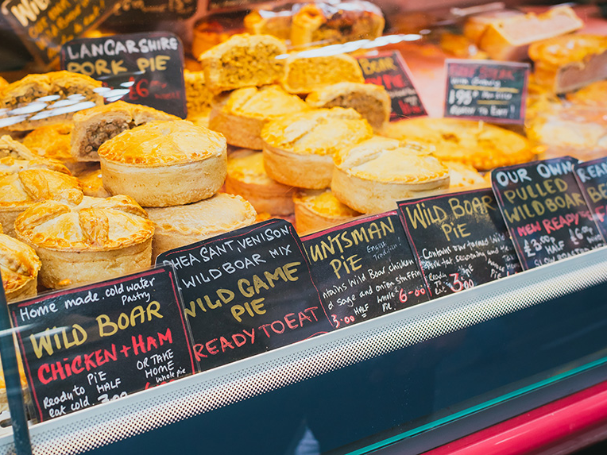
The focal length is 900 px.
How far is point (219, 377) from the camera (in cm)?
76.2
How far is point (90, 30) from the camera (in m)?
1.046
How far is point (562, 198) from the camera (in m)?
1.006
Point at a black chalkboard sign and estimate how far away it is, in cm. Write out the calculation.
Location: (101, 341)
Opposite edges: (23, 364), (182, 318)
Apparent size = √((182 - 23)² + (364 - 318)²) = 166 px
Real size ≈ 13.5 cm
Distance from the camera = focal length × real size / apparent size = 900 × 13.5 / 166 = 73.2 cm
